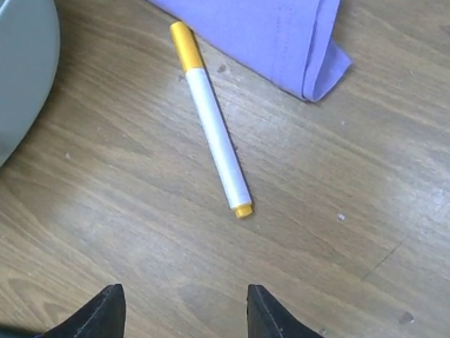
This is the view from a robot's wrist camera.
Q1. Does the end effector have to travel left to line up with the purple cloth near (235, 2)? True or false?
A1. false

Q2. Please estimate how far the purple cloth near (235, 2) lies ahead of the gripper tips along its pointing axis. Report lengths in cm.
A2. 18 cm

